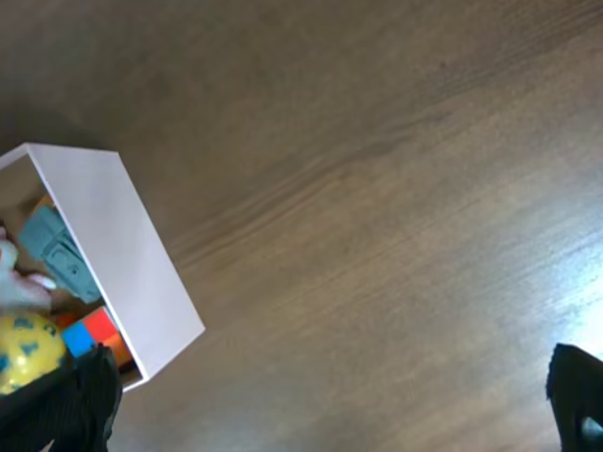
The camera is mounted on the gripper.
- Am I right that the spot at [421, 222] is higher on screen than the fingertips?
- Yes.
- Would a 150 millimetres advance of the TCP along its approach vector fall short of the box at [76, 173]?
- yes
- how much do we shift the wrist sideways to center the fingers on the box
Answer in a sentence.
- To be in line with the box, the fingertips should slide 191 millimetres to the left.
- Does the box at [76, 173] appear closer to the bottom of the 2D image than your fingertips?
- No.
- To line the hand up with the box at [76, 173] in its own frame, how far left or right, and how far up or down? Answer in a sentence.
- To line the gripper up with the box at [76, 173] in its own frame, it should move 191 millimetres to the left and 33 millimetres down.
